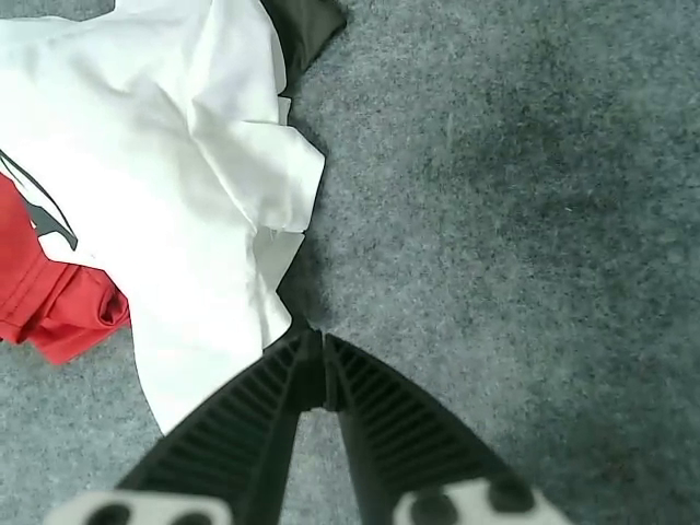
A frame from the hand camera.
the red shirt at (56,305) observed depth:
281 millimeters.
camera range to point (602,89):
247 millimeters.
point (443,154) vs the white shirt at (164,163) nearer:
The white shirt at (164,163).
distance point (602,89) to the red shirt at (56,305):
314 millimeters.
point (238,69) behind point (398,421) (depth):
137 millimeters.
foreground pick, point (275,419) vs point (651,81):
Point (275,419).
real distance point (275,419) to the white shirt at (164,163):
149 millimeters.
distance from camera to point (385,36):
268 millimeters.
